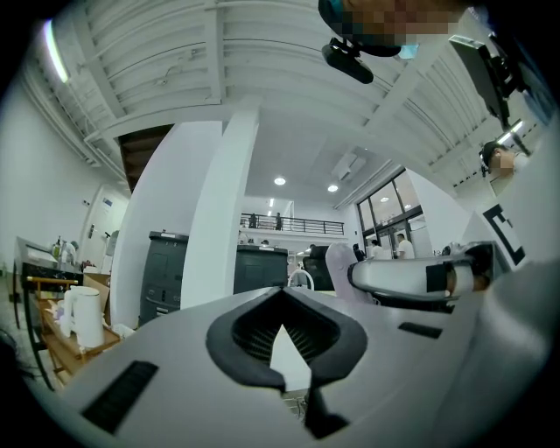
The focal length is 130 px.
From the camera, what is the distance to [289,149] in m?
4.830

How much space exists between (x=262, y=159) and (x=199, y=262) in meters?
5.636

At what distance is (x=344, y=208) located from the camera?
285.89 inches

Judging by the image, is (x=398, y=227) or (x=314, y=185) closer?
(x=398, y=227)

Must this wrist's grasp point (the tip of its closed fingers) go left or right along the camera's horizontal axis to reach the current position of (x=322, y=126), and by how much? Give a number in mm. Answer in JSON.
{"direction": "right", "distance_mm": 470}

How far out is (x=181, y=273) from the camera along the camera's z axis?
80.8 cm

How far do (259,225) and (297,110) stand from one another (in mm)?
5779

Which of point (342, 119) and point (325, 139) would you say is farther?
point (325, 139)

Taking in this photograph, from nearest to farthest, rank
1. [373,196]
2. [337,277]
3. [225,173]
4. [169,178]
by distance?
[337,277], [225,173], [169,178], [373,196]

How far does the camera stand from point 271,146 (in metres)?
4.753

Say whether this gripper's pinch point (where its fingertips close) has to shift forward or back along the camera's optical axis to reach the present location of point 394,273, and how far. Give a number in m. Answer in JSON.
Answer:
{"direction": "back", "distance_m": 0.039}

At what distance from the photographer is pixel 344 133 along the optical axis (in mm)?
1319

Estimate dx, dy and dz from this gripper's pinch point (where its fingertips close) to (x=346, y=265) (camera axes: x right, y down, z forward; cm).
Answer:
(5.8, -1.2, 0.9)

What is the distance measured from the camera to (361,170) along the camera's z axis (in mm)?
5359

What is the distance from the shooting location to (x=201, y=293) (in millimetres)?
487

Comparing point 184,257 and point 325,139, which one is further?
point 325,139

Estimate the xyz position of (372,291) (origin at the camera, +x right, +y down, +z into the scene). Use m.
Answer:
(0.072, 0.054, 0.085)

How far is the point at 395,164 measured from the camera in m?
4.094

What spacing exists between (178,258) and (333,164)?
6.138 m

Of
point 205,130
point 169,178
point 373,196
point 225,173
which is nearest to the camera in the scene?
point 225,173

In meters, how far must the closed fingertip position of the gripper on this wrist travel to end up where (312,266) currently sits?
1.569

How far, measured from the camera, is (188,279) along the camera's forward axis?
49.6 cm

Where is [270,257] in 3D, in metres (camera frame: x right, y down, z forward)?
(-0.084, 0.300, 1.126)

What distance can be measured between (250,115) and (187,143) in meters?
0.746

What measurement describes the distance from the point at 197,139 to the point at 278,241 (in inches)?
217.01

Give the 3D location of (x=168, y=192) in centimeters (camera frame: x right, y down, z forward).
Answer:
(-100.3, -27.4, 95.9)

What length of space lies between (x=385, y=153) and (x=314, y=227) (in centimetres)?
547.0
